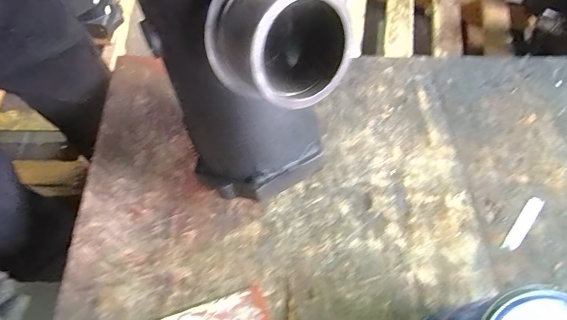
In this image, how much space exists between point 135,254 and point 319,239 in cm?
25.5

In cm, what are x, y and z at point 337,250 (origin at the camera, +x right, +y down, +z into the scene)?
(7.6, 12.7, 52.1)

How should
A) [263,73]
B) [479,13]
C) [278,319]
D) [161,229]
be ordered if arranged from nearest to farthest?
[263,73] → [278,319] → [161,229] → [479,13]

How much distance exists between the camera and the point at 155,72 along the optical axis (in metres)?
0.654

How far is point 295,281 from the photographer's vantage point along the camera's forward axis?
0.495m

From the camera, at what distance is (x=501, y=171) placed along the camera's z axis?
579 millimetres

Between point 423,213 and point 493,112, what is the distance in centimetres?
23.7

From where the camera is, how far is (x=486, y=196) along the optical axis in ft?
1.824

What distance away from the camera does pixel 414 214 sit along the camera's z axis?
0.546m

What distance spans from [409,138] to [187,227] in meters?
0.377

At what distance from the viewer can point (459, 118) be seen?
0.632m

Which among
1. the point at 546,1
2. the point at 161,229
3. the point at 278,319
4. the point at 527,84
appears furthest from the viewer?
the point at 546,1

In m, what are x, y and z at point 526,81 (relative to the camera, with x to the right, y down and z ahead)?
(0.437, -0.141, 0.665)

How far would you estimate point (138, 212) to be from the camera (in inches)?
21.00

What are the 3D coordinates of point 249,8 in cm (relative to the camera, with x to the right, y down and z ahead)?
(-2.8, -12.4, 30.3)

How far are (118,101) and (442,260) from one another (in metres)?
0.565

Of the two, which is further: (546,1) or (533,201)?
(546,1)

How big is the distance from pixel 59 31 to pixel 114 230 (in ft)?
1.031

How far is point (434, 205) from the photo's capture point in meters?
0.552

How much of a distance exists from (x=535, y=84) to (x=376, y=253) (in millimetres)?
439

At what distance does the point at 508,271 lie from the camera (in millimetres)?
505

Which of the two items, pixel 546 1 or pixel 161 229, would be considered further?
pixel 546 1

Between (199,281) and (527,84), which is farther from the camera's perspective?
(527,84)
